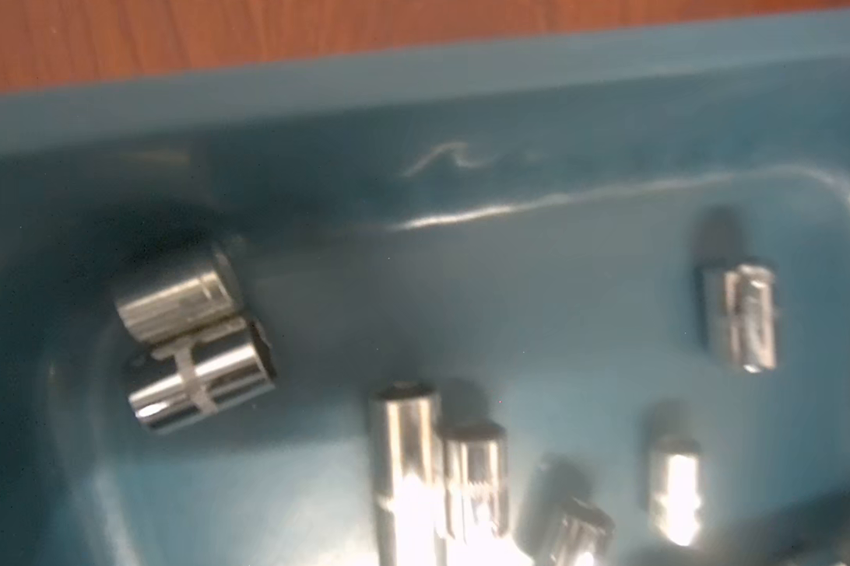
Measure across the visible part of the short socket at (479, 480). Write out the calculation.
Physical size ≈ 1.5 cm
Edges: (446, 482), (506, 480)
Size in pixels = √((506 − 446)² + (482 − 480)²) = 60 px
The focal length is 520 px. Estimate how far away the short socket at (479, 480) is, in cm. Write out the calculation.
Depth = focal length × physical size / size in pixels = 520 × 1.5 / 60 = 13.0 cm
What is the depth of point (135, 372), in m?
0.106
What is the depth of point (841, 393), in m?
0.165
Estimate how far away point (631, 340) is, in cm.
14.6
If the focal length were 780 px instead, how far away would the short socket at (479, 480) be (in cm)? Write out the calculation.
Depth = focal length × physical size / size in pixels = 780 × 1.5 / 60 = 19.5 cm
